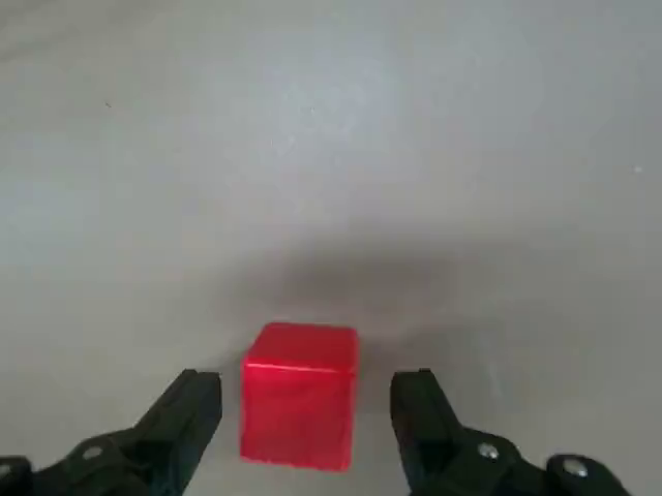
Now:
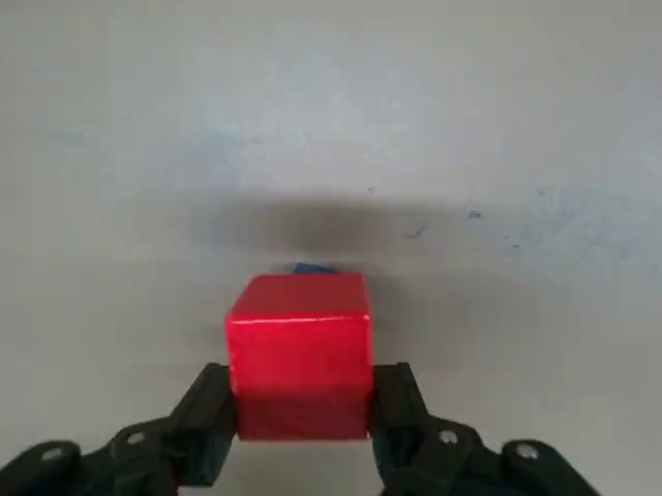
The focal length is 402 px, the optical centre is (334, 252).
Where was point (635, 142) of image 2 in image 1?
out of view
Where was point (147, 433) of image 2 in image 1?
on the gripper
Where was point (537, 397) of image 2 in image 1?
out of view
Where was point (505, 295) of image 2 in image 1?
out of view
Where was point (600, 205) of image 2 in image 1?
out of view
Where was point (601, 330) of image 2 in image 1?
out of view
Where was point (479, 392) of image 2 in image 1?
out of view
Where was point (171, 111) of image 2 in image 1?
out of view
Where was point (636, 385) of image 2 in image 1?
out of view
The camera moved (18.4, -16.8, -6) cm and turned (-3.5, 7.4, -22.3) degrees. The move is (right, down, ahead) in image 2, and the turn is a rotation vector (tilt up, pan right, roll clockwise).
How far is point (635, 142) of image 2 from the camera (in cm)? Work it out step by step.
Match in image 1: out of view, so can't triangulate
Estimated depth ≈ 22.3 cm
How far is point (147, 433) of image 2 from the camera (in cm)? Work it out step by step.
Match in image 1: it moves with the camera, so can't triangulate
Estimated depth ≈ 9.9 cm
